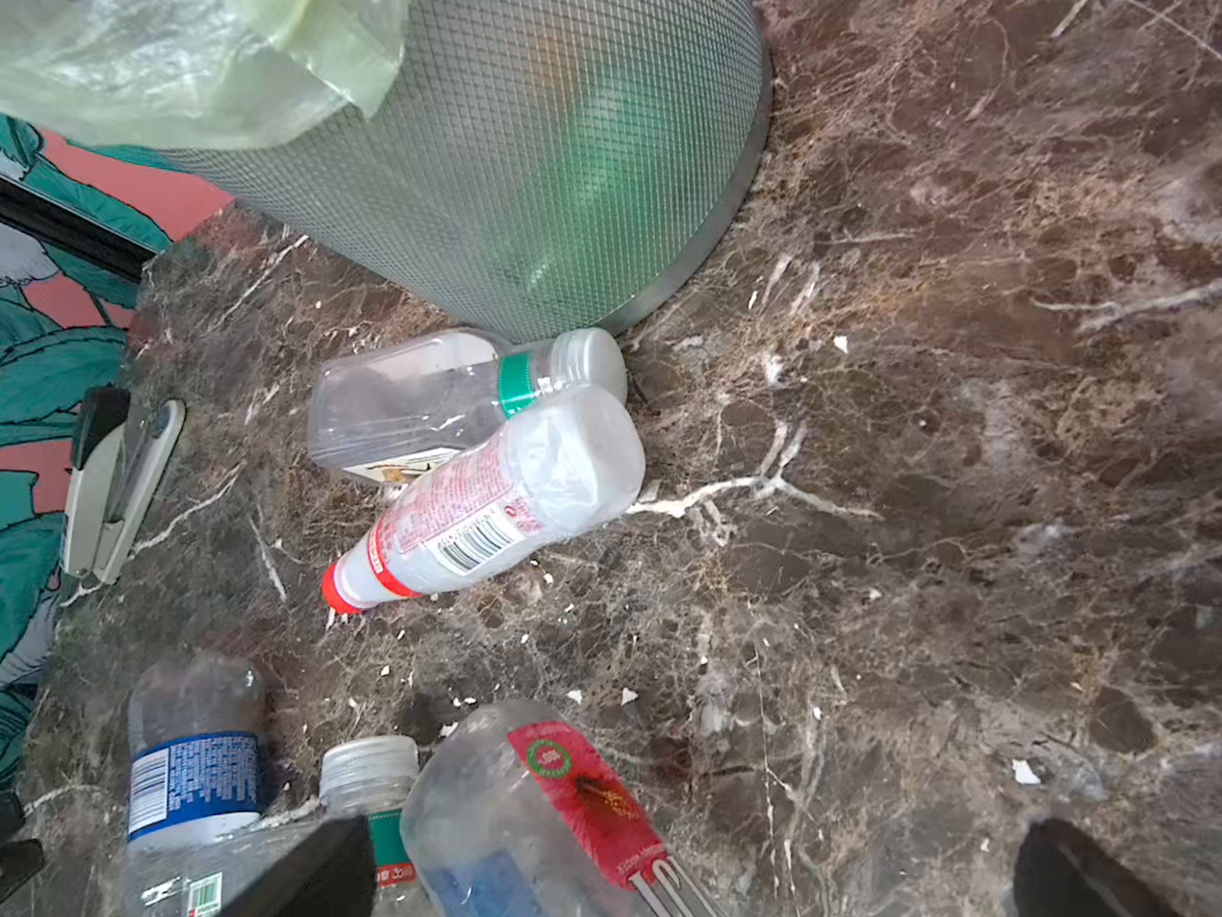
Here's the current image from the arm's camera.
For my lab report, what is the width of the small bottle seen at <534, 487>, in cm? Number only. 5.0
how far away is the small bottle seen at <534, 487> from the camera in this shot
(in cm) Number only. 25.0
